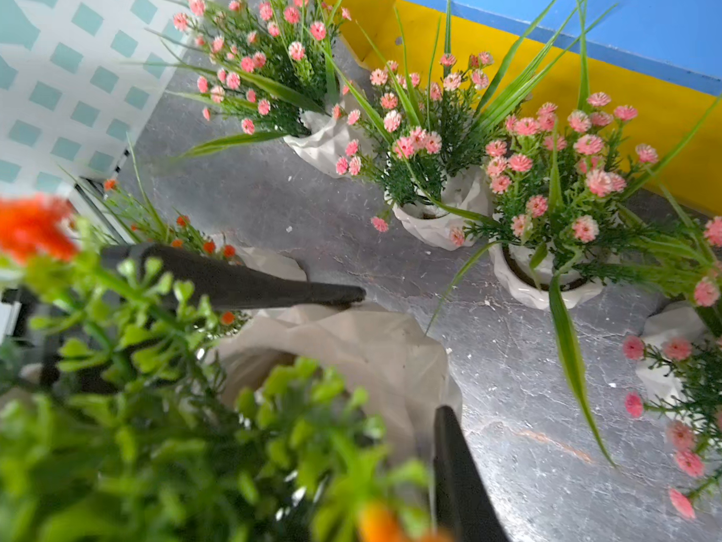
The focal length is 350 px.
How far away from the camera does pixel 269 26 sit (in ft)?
0.865

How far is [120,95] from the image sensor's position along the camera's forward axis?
23.61 inches

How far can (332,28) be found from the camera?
25.6 centimetres

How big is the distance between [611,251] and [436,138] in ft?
0.338

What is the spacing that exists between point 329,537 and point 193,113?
579mm

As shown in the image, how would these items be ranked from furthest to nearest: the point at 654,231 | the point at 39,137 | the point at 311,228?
1. the point at 39,137
2. the point at 311,228
3. the point at 654,231

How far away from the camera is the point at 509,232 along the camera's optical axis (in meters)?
0.195

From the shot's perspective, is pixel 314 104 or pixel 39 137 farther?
pixel 39 137

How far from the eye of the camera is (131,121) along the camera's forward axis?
0.628 meters

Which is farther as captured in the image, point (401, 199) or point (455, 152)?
point (401, 199)

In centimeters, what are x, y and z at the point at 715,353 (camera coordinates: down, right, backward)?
(3.3, 15.0, -13.6)

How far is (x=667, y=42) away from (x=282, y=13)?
0.234 m

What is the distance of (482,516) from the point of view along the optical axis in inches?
2.54

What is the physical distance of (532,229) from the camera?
0.165 m

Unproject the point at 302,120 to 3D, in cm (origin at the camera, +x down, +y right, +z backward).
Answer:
(-13.9, -5.6, -34.4)

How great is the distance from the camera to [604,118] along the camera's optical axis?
0.153 metres

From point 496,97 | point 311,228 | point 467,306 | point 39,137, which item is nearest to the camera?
point 496,97

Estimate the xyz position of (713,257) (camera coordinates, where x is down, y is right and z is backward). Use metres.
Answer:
(-0.005, 0.134, -0.121)

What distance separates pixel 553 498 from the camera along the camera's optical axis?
0.904 feet

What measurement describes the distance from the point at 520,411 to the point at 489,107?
22.9cm

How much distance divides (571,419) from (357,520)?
0.928ft

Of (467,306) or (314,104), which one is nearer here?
(314,104)

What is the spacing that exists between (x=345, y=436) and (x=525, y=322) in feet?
0.883
